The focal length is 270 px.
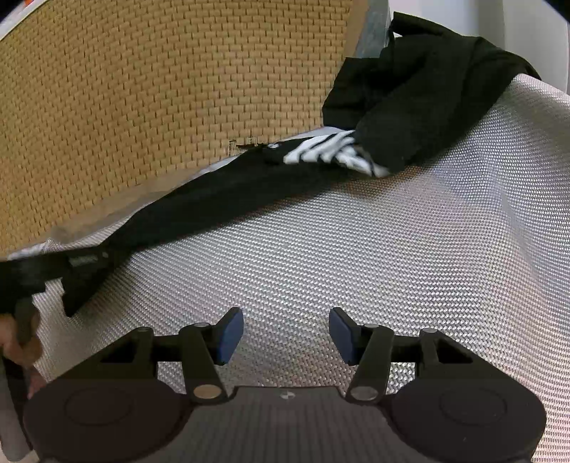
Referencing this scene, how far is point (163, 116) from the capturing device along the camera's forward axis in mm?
278

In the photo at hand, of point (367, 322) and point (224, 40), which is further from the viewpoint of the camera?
point (224, 40)

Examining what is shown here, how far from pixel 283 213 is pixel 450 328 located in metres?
0.171

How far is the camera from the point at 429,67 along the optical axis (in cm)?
22.4

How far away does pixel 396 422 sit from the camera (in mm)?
40

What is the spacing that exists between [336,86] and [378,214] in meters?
0.202

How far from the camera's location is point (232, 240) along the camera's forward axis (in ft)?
0.753

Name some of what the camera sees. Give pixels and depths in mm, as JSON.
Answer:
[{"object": "tan woven mat", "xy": [160, 89], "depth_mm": 260}]

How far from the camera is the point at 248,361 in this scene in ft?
0.501

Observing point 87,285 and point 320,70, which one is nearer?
point 87,285

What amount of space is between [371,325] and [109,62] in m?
0.413

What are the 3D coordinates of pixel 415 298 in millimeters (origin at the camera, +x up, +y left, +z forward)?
(-33, -86, 163)

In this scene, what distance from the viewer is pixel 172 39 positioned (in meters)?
0.226

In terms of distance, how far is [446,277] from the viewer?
0.168 metres

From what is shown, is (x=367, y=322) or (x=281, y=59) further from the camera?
(x=281, y=59)

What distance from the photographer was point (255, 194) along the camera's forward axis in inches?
10.14

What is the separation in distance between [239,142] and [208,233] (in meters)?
0.144

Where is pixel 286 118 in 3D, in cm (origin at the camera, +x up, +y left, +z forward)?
(17.1, 0.3, 31.1)
